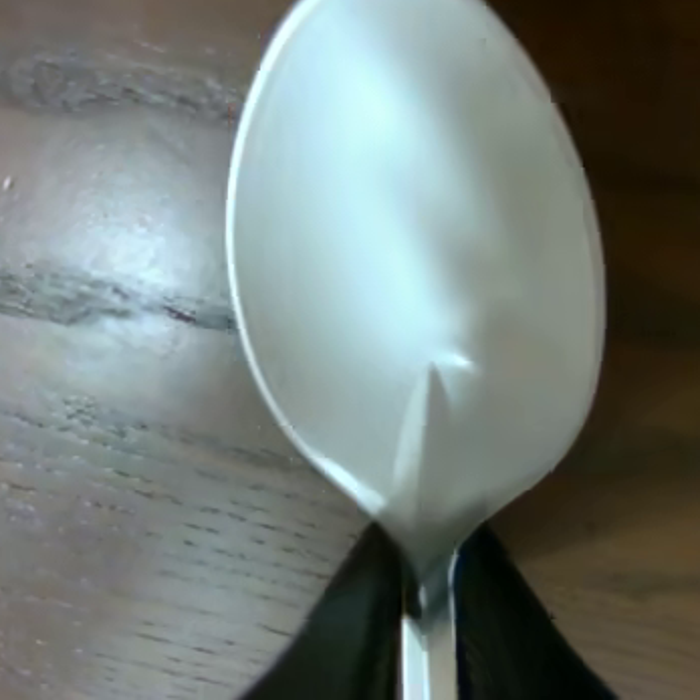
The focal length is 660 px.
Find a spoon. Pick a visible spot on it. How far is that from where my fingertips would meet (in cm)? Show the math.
Where the fingertips would meet: at (414, 574), depth ≈ 9.5 cm
Spoon: at (412, 257), depth ≈ 7.1 cm
Forward = object depth - fingertip depth = 7.1 - 9.5 = -2.4 cm
Right of the fingertips ≈ 0.0 cm
Down from the fingertips ≈ -4.3 cm
Distance = √(forward² + right² + down²) = √((-2.4)² + 0.0² + (-4.3)²) = 4.9 cm
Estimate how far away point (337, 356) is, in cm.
7.7
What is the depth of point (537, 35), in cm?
6.1
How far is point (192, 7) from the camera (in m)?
0.063
